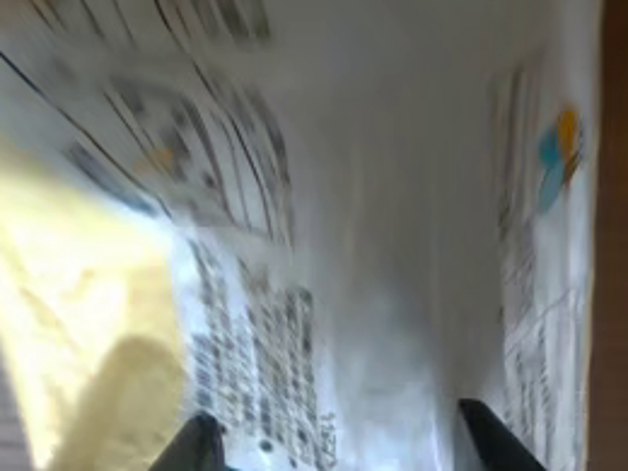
- Which is the far one, the point at (228,165) or the point at (520,373)?
- the point at (520,373)
- Work out how far the point at (262,291) is from the point at (426,27).
- 5.5 centimetres
- Estimate the camera's range to the point at (121,155).
- 13.0 centimetres
- The point at (266,271) closer than 24 centimetres to the lens?
- yes
- Where along the depth axis is the point at (426,27), counting from the camera?
- 13.4 centimetres
- Report the point-to-point distance between the point at (228,165) and the point at (266,271).
- 2.1 centimetres
- Distance, the point at (520,373) to the point at (1,334)?
- 10.5 centimetres
